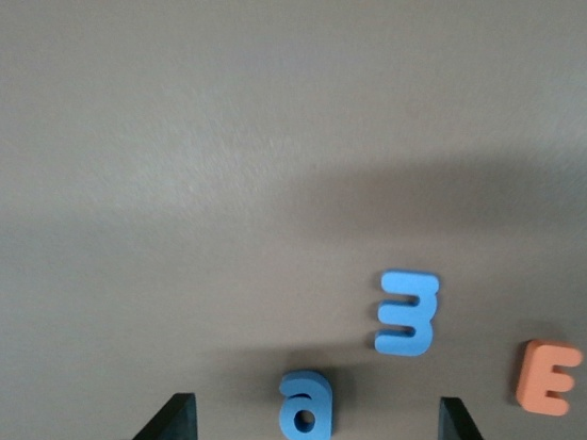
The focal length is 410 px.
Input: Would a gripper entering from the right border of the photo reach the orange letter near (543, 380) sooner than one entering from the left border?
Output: yes
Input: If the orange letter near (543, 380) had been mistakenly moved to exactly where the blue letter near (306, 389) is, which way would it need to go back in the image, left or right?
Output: right
